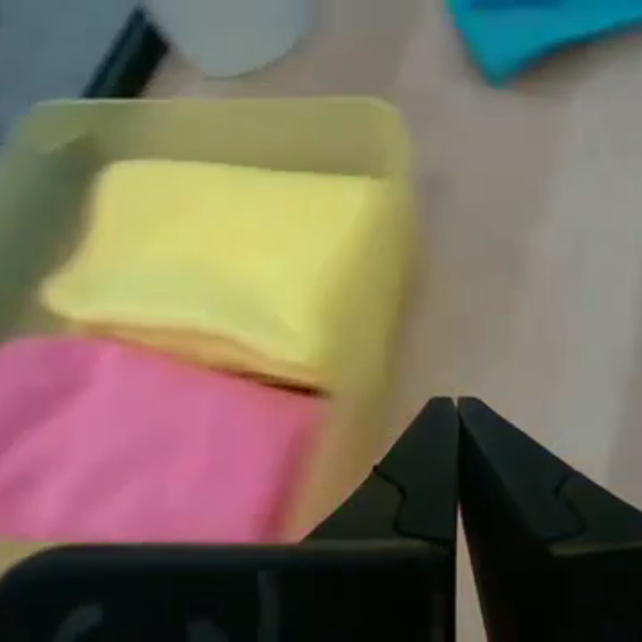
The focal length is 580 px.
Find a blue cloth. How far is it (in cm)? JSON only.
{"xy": [516, 29], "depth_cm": 27.5}
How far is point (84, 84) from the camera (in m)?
0.34
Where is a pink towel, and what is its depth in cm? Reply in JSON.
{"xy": [123, 446], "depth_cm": 21.0}
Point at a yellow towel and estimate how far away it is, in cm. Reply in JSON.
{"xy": [207, 273], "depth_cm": 22.9}
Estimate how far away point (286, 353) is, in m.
0.20
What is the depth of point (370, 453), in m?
0.23
